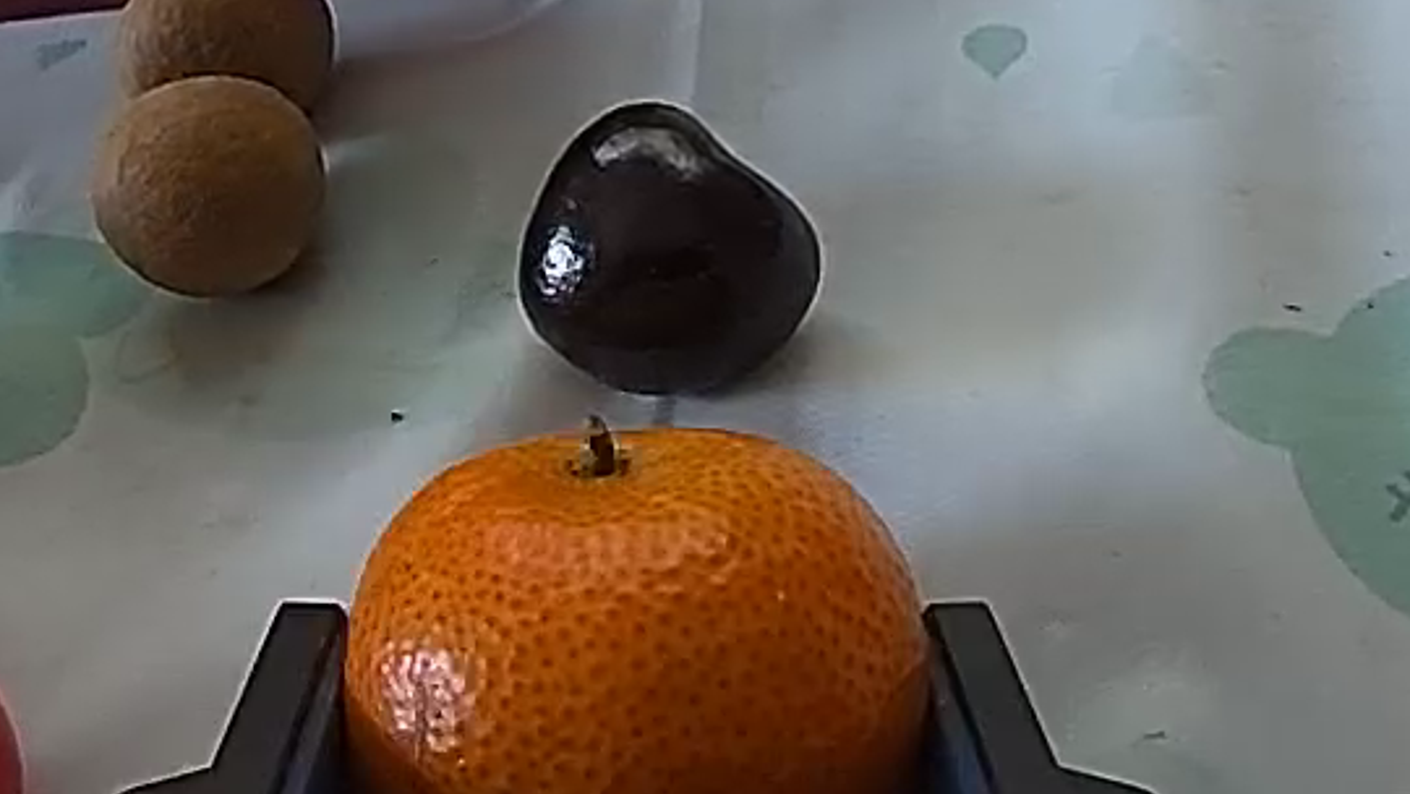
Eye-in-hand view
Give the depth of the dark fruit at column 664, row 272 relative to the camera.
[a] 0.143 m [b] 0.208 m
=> a
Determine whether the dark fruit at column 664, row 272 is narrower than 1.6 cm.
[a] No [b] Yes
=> a
